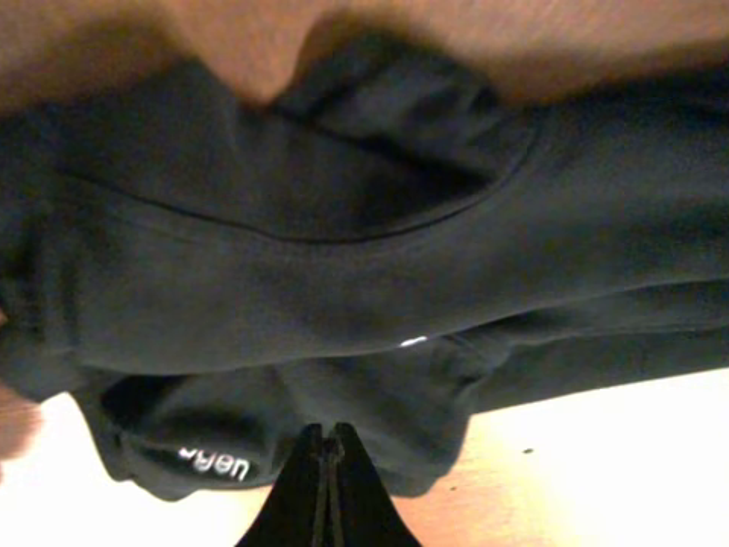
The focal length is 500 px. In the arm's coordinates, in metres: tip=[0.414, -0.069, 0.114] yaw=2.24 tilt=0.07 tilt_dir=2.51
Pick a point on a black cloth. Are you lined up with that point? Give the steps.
Black cloth: pixel (374, 256)
Where the gripper would land: (315, 286)
Error right in the image ≈ 0.020 m
Error up in the image ≈ 0.006 m
Image right, in the arm's axes = (cos(yaw), sin(yaw)) = (cos(2.24), sin(2.24)) = (-0.620, 0.784)
Image up, in the arm's axes = (-sin(yaw), cos(yaw)) = (-0.784, -0.620)
Move = error right × image right + error up × image up = 0.020 × (-0.620, 0.784) + 0.006 × (-0.784, -0.620) = (-0.017, 0.012) m
Target = tip + move = (0.414, -0.069) + (-0.017, 0.012) = (0.397, -0.057) m
Length of the move = √((-0.017)² + 0.012²) = 0.021 m
Lined up (within 0.02 m)? 0.021 ≥ 0.02, so no
